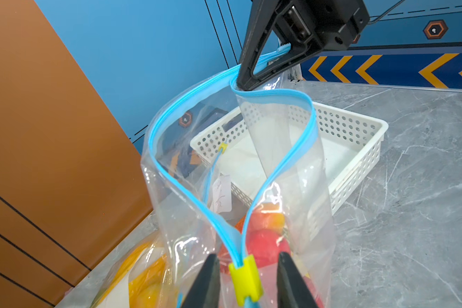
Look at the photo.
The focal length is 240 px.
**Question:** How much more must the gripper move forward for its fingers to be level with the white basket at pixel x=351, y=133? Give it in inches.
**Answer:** 14 in more.

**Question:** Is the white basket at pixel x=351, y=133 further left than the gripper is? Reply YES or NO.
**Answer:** NO

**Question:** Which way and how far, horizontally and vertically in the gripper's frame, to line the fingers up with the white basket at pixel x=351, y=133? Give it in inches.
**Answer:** You'd move 8 in right and 5 in down.

